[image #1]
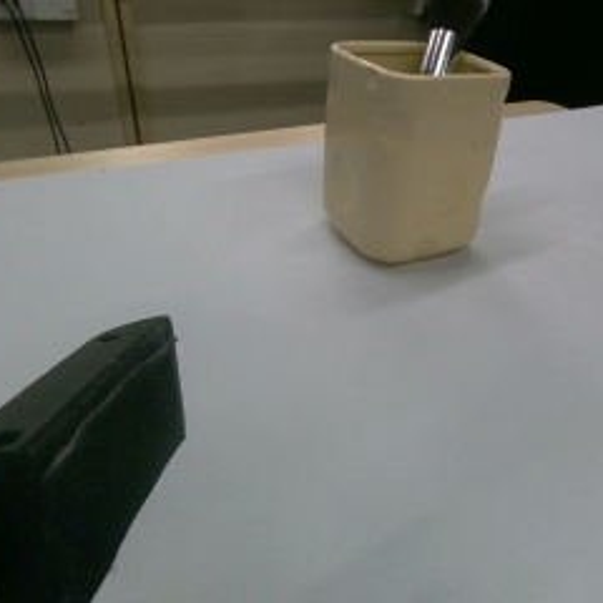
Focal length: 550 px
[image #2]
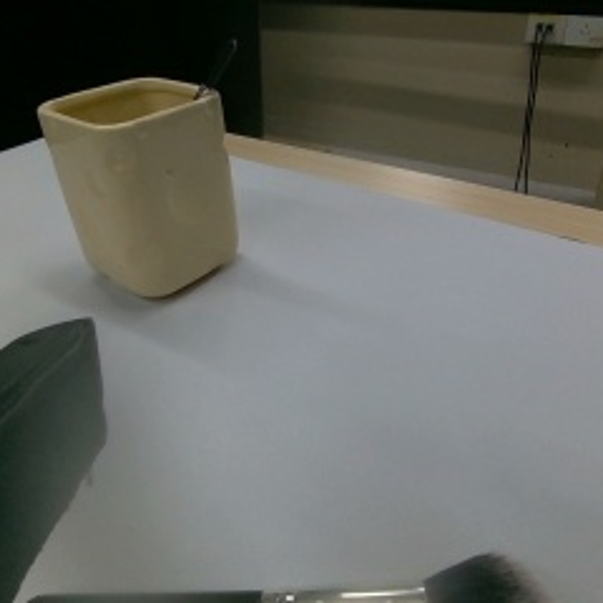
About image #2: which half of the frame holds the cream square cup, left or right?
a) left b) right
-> a
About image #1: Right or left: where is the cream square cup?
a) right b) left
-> a
